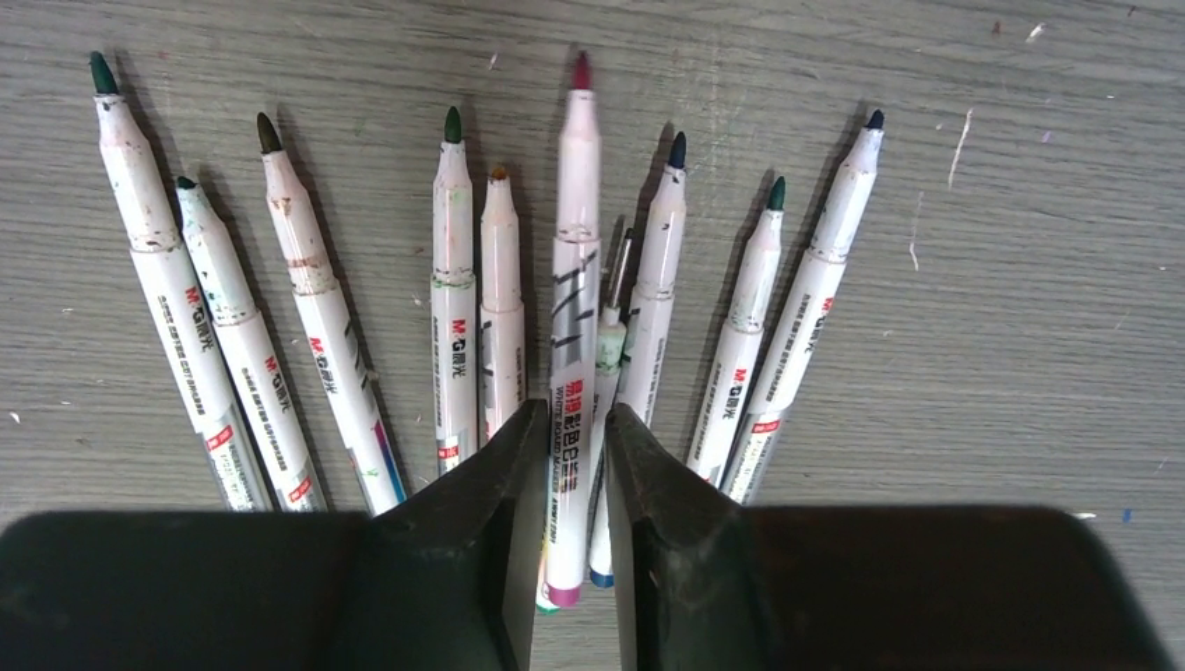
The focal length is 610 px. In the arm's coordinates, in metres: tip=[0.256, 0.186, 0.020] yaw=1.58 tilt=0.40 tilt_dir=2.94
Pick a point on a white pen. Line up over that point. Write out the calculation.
White pen: pixel (319, 297)
Spot straight below the gripper: (572, 416)
Gap right in the image ≈ -0.055 m
Gap up in the image ≈ 0.034 m
Image right, in the arm's axes = (cos(yaw), sin(yaw)) = (cos(1.58), sin(1.58)) = (-0.009, 1.000)
Image up, in the arm's axes = (-sin(yaw), cos(yaw)) = (-1.000, -0.009)
Move = gap right * image right + gap up * image up = -0.055 * (-0.009, 1.000) + 0.034 * (-1.000, -0.009) = (-0.034, -0.055) m
Goal = tip + move = (0.256, 0.186) + (-0.034, -0.055) = (0.222, 0.131) m
Length of the move = sqrt((-0.034)^2 + (-0.055)^2) = 0.065 m
Lined up to begin with (within 0.02 m)? 0.065 >= 0.02, so no
